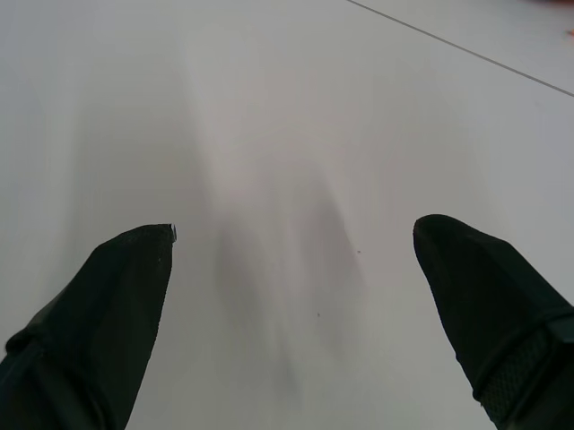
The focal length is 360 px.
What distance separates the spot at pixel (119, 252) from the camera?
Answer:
I'd say 2.9in.
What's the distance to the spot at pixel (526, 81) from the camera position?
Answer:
Roughly 9.3in.
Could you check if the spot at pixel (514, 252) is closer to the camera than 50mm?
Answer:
no
